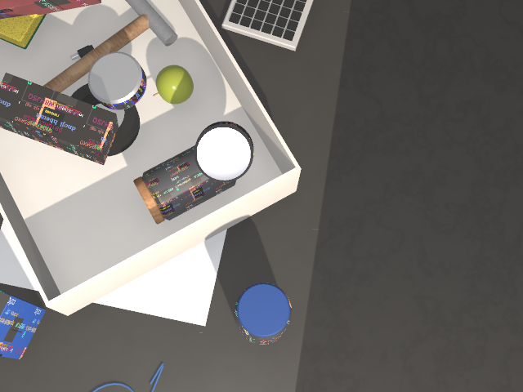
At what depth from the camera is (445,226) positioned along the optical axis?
6.778 ft

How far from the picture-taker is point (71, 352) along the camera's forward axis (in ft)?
3.599

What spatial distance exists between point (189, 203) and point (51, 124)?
8.98 inches

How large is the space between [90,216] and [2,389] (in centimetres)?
28.5

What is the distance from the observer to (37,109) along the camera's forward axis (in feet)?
3.372

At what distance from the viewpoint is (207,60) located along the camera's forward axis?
1220 millimetres

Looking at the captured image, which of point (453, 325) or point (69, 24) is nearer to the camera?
point (69, 24)

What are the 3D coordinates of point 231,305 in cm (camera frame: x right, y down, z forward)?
(-4.5, 16.7, 111.8)

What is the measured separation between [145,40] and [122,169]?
228mm

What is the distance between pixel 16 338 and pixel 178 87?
17.43 inches

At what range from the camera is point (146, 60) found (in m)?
1.219

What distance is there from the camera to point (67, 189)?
1.160 metres

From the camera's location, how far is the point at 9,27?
3.929 ft

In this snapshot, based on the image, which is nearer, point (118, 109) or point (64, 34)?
point (118, 109)

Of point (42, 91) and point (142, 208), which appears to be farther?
point (142, 208)

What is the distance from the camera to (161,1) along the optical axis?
124.8 cm

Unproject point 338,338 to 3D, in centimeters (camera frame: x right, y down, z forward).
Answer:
(20.8, 38.5, 198.1)
